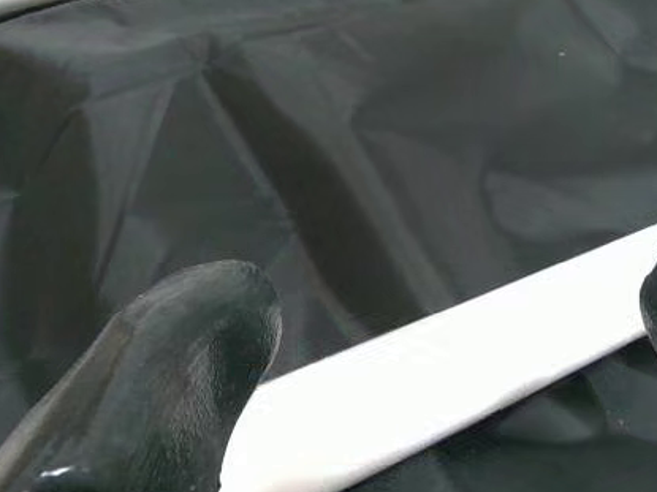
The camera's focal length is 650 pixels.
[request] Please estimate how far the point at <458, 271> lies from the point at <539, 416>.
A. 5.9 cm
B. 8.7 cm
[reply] A.
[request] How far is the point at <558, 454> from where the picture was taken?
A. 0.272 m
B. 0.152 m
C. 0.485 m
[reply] B.
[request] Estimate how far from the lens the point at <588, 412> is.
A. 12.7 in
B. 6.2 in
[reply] B.
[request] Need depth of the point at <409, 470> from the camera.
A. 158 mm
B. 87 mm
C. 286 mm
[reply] A.
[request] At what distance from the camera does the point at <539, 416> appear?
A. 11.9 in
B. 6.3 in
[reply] B.
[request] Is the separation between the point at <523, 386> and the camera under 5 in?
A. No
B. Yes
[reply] A.
